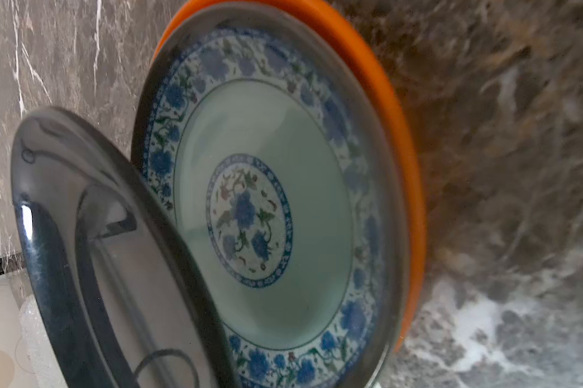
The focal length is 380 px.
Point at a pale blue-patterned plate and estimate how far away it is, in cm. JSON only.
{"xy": [259, 153], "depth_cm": 14.5}
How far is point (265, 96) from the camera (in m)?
0.134
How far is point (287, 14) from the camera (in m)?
0.106
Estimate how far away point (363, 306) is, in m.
0.118
